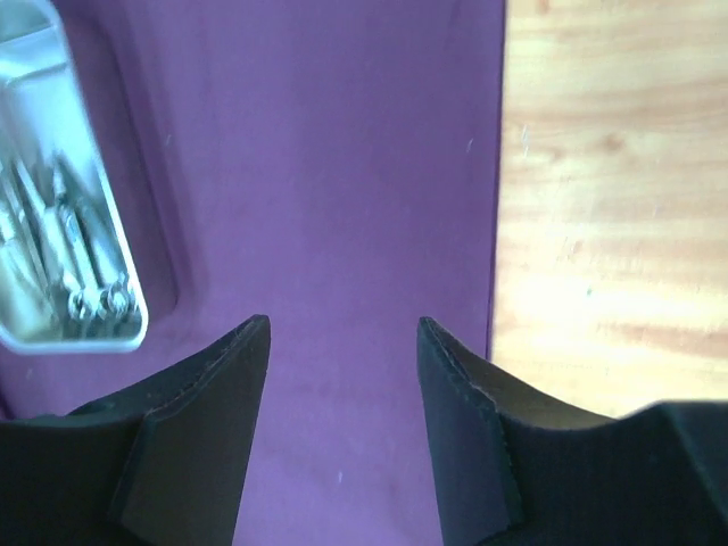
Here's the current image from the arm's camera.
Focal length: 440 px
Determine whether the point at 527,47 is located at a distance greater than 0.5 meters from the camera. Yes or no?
no
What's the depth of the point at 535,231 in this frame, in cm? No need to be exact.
27 centimeters, roughly.
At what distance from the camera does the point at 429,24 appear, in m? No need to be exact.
I'd estimate 0.25 meters.
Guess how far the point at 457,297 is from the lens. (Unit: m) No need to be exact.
It's about 0.29 meters away.
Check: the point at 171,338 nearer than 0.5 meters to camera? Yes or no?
yes
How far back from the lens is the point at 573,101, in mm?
About 242 millimeters from the camera.
